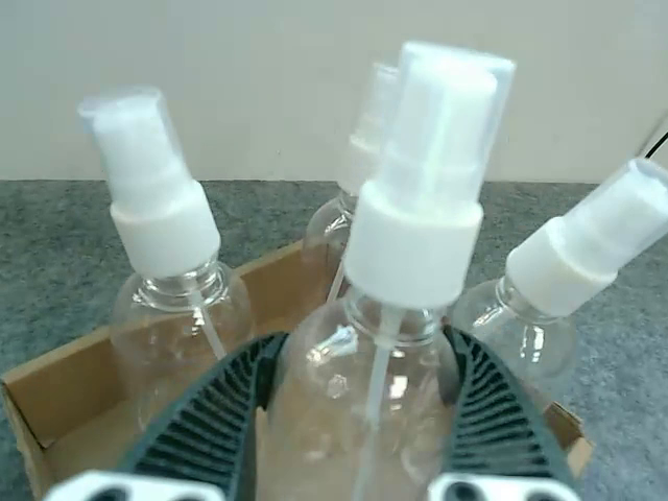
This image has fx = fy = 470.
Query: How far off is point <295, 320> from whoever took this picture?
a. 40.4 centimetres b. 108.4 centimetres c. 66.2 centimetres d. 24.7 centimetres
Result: d. 24.7 centimetres
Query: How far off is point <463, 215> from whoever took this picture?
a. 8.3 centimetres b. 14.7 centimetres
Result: a. 8.3 centimetres
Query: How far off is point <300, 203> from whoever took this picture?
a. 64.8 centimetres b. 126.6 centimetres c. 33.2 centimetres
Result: c. 33.2 centimetres
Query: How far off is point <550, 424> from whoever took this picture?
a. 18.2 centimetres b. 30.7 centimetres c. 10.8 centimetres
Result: a. 18.2 centimetres
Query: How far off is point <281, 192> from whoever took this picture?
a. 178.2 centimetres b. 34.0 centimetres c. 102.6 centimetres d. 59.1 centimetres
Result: b. 34.0 centimetres
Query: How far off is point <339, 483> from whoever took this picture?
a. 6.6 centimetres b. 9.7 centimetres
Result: b. 9.7 centimetres
